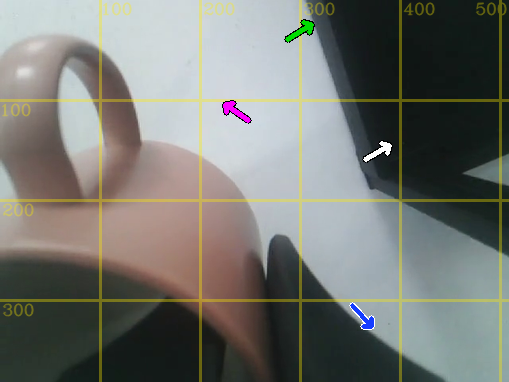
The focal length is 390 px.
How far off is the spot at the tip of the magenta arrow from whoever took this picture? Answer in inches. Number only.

8.1

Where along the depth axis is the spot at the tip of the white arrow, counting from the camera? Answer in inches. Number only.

7.8

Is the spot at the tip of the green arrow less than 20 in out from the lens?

Yep

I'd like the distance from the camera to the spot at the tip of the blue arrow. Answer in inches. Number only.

8.8

